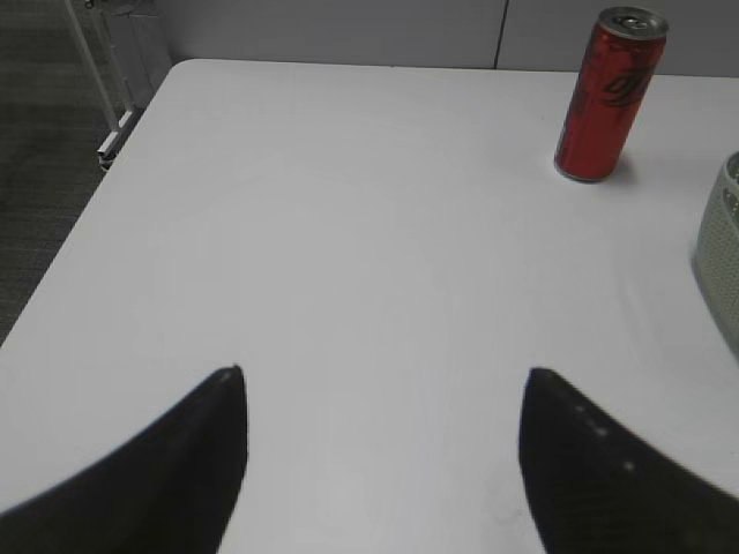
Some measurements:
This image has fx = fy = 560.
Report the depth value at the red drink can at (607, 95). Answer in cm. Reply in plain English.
The camera sees the red drink can at (607, 95) at a depth of 47.1 centimetres.
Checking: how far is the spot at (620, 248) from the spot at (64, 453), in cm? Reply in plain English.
The distance separating the spot at (620, 248) and the spot at (64, 453) is roughly 44.2 centimetres.
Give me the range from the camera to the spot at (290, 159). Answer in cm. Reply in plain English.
The camera is separated from the spot at (290, 159) by 56.3 centimetres.
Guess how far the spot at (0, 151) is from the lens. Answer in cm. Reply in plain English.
The spot at (0, 151) sits 170.2 centimetres from the camera.
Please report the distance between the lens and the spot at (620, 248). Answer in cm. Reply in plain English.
The z-distance from the camera to the spot at (620, 248) is 48.2 centimetres.
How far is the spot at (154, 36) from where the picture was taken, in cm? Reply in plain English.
From the lens, the spot at (154, 36) is about 147.1 centimetres away.
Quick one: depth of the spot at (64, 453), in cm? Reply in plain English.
Measured from the camera, the spot at (64, 453) is 36.1 centimetres away.
